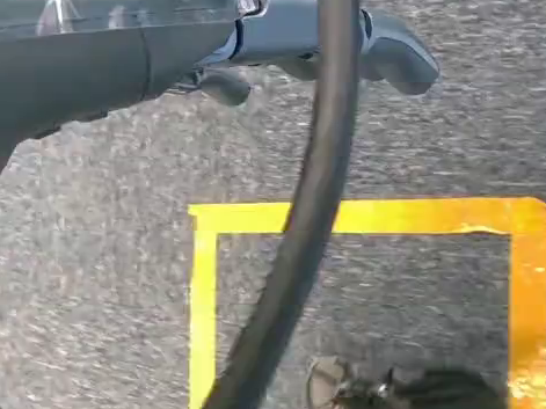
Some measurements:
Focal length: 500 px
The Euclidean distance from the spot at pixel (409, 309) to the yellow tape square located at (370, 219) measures 9 centimetres.
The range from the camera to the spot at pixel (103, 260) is 63 centimetres.
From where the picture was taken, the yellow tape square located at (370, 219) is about 49 centimetres away.
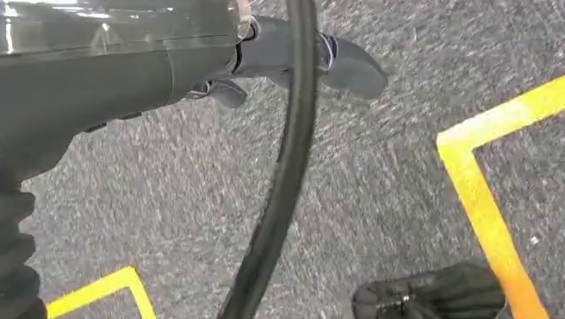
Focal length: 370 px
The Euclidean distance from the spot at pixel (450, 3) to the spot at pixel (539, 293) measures 34 centimetres.
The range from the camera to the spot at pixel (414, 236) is 42 centimetres.
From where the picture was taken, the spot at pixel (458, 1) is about 43 centimetres away.
